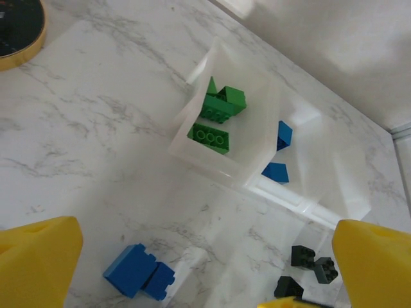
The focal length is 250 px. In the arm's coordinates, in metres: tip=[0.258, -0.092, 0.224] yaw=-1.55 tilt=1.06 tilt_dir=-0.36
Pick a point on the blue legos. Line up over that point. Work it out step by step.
Blue legos: pixel (137, 272)
Where the gripper would land: (94, 251)
Offset right in the picture ≈ 0.038 m
Offset up in the picture ≈ -0.019 m
Picture right, in the arm's axes = (cos(yaw), sin(yaw)) = (cos(-1.55), sin(-1.55)) = (0.021, -1.000)
Picture up, in the arm's axes = (-sin(yaw), cos(yaw)) = (1.000, 0.021)
Move = offset right × picture right + offset up × picture up = 0.038 × (0.021, -1.000) + (-0.019) × (1.000, 0.021) = (-0.018, -0.038) m
Target = tip + move = (0.258, -0.092) + (-0.018, -0.038) = (0.240, -0.130) m
Distance to move = √((-0.018)² + (-0.038)²) = 0.042 m
Lined up before moving (within 0.02 m)? 0.042 ≥ 0.02, so no
